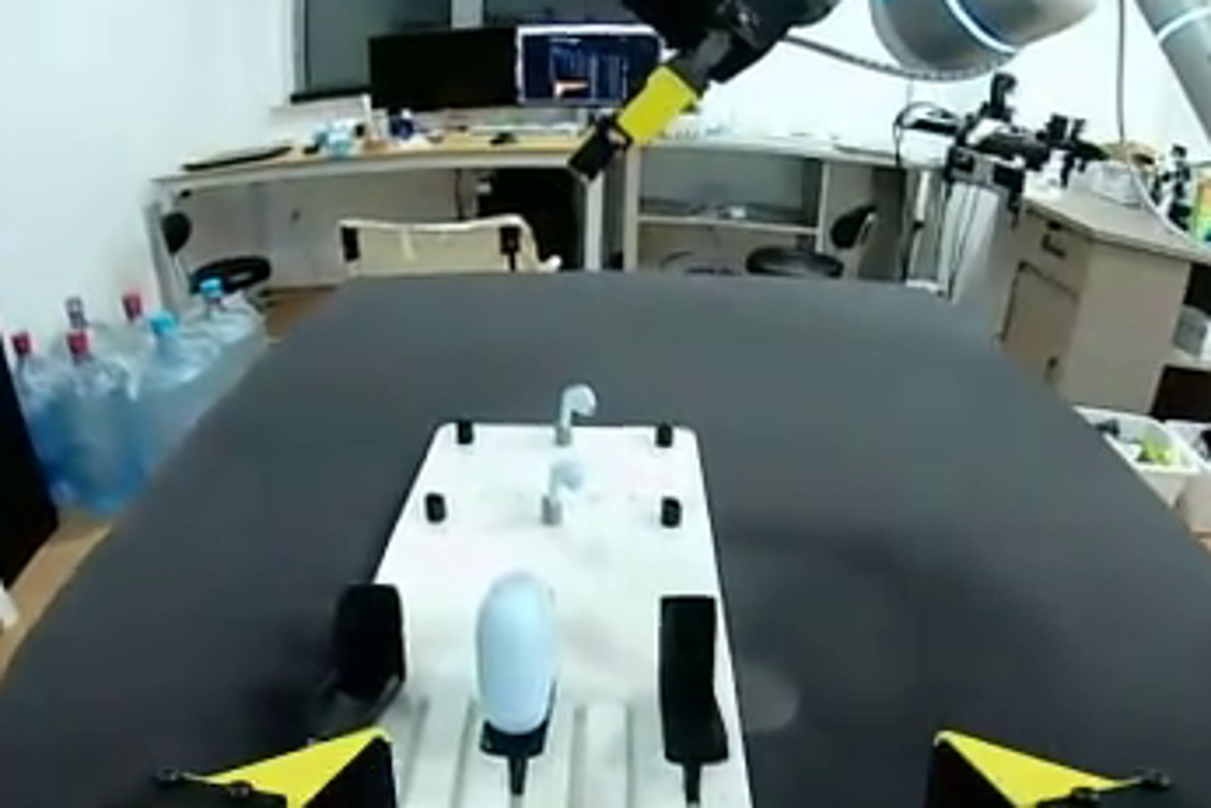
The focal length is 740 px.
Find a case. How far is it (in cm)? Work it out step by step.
Pixel: (516, 652)
Endpoints: (518, 571), (518, 739)
Size in pixels = 739 - 571 = 168 px
Physical size ≈ 5.5 cm
Depth = focal length · physical size / size in pixels = 740 · 5.5 / 168 = 24.2 cm
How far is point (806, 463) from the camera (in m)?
0.447
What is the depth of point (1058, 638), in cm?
31.3
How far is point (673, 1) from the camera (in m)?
0.365
